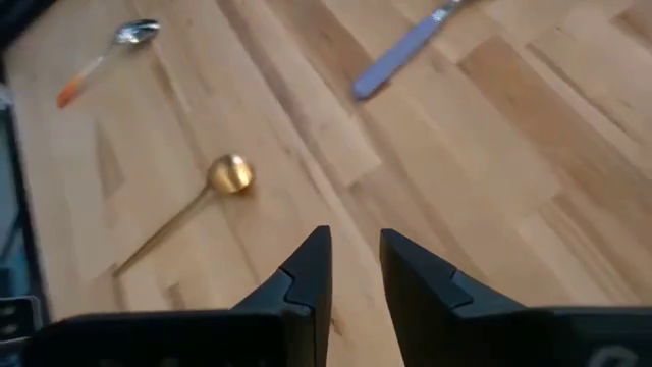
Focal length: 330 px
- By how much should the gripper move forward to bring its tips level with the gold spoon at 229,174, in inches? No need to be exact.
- Looks like 7 in.
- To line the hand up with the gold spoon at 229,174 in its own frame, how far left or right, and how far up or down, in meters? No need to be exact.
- Move 0.10 m left and 0.04 m down.
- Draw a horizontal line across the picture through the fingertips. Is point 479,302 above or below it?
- Point 479,302 appears below the fingertips in the picture.
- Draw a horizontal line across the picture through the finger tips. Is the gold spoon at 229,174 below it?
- No.
